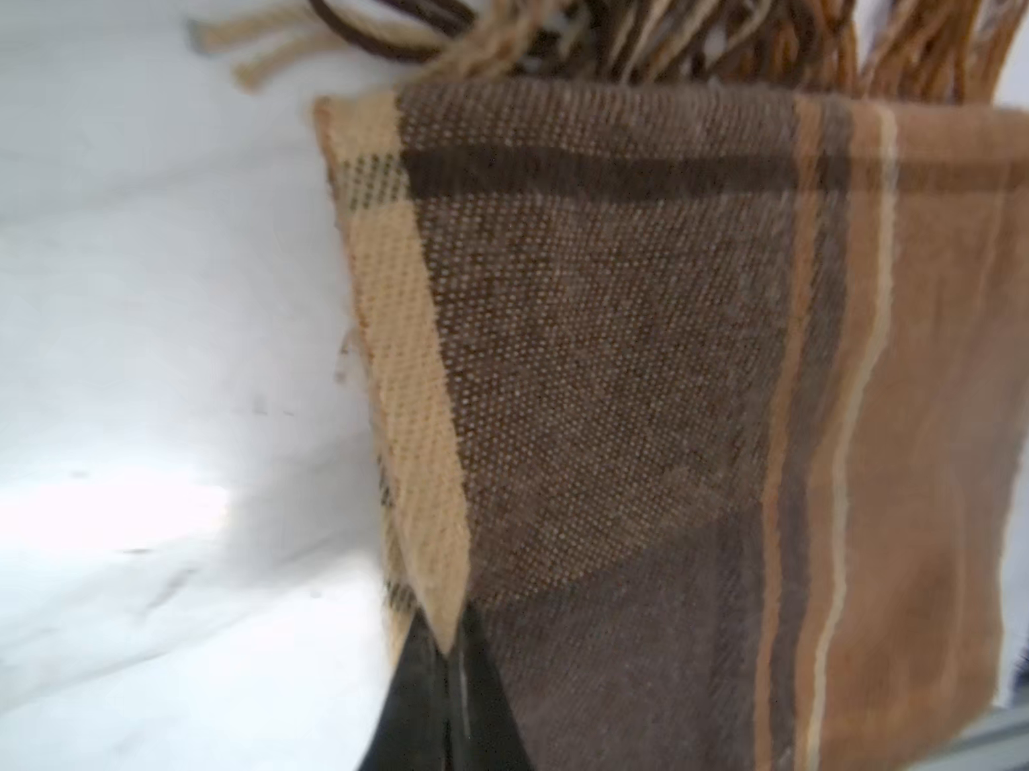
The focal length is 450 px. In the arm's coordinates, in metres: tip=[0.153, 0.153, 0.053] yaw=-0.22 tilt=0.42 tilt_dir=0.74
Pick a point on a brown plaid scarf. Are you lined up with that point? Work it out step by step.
Brown plaid scarf: pixel (716, 315)
Spot straight below the gripper: (420, 536)
Gap right in the image ≈ 0.064 m
Gap up in the image ≈ 0.062 m
Image right, in the arm's axes = (cos(yaw), sin(yaw)) = (cos(-0.22), sin(-0.22)) = (0.976, -0.218)
Image up, in the arm's axes = (-sin(yaw), cos(yaw)) = (0.218, 0.976)
Move = gap right × image right + gap up × image up = 0.064 × (0.976, -0.218) + 0.062 × (0.218, 0.976) = (0.076, 0.047) m
Goal = tip + move = (0.153, 0.153) + (0.076, 0.047) = (0.229, 0.200) m
Length of the move = √(0.076² + 0.047²) = 0.089 m
Lined up (within 0.02 m)? 0.089 ≥ 0.02, so no
